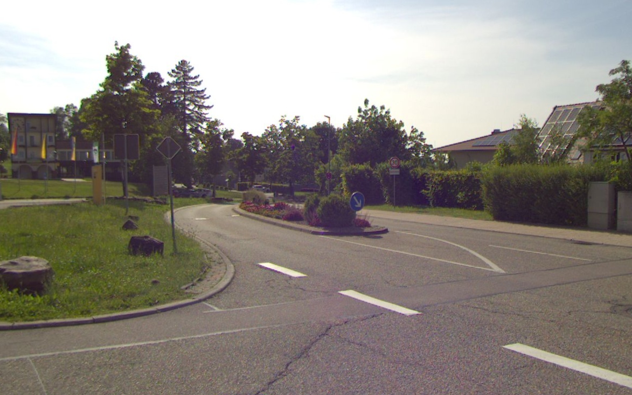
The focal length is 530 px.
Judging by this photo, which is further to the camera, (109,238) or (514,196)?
(514,196)

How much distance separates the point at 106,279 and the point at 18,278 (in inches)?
43.1

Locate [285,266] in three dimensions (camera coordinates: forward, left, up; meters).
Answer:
(9.66, 0.56, -1.21)

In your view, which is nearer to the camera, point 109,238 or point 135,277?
point 135,277

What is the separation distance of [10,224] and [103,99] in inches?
887

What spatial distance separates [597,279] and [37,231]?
10884mm

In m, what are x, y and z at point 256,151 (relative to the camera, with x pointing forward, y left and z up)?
(74.83, 8.51, 6.25)

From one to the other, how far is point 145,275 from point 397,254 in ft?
18.3

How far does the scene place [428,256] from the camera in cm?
1117

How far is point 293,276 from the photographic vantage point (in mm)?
8757

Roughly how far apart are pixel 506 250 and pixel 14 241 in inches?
410

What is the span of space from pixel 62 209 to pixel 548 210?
16.9m

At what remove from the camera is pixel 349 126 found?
154 ft

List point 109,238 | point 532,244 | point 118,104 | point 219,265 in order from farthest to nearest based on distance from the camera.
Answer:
point 118,104, point 532,244, point 109,238, point 219,265

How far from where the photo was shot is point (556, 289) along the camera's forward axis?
310 inches

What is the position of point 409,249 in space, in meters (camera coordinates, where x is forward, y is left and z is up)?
(12.20, -2.15, -1.14)

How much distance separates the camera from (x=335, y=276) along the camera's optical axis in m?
8.73

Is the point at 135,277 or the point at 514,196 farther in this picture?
the point at 514,196

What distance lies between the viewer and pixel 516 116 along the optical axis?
104ft

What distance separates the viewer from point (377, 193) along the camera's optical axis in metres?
41.9

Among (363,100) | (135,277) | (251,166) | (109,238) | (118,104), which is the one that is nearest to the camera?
(135,277)

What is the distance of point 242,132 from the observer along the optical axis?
76.5 m

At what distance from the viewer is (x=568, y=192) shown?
18.4 metres
